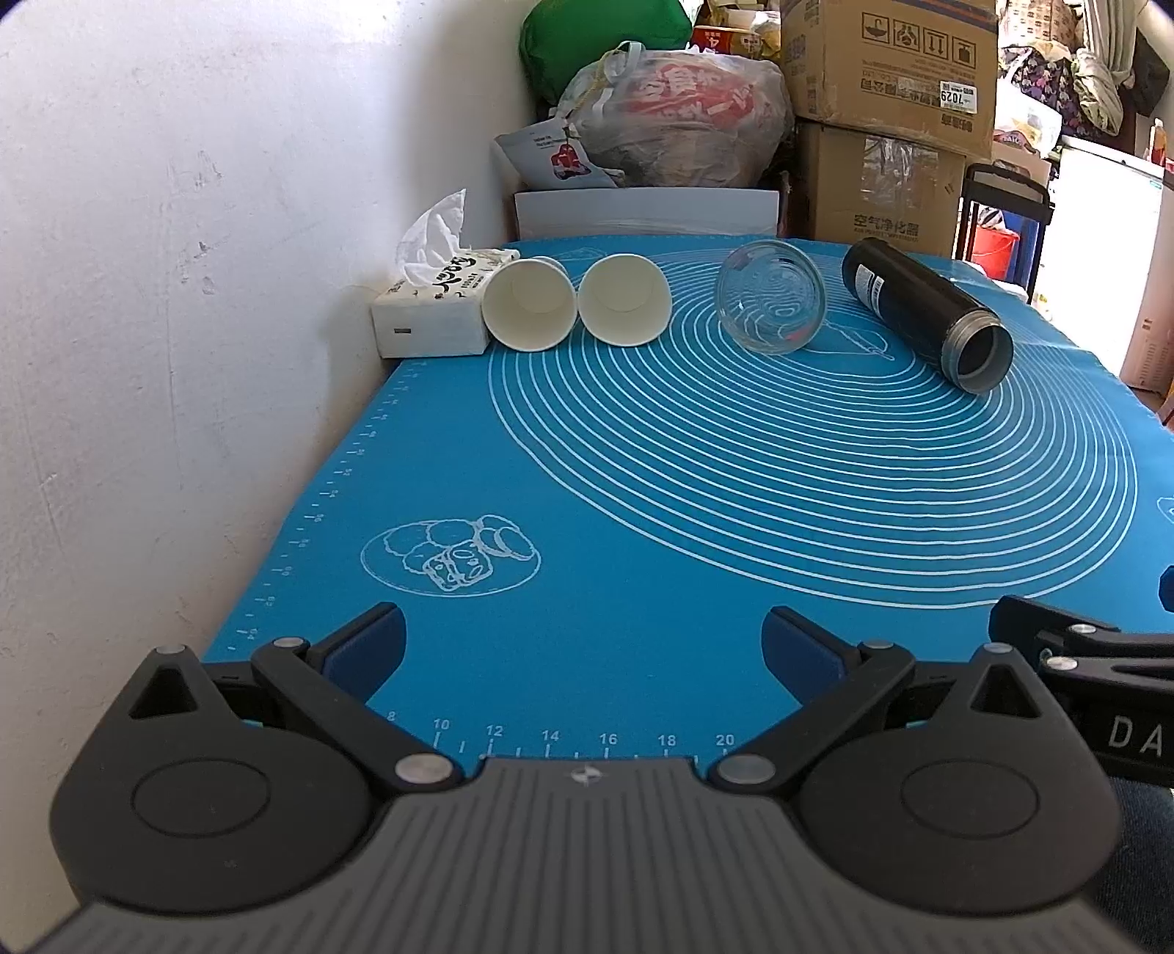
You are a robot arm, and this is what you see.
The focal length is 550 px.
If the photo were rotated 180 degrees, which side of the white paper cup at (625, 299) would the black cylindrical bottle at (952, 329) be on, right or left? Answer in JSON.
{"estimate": "left"}
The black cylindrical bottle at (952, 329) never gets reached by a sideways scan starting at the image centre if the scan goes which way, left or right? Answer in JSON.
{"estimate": "left"}
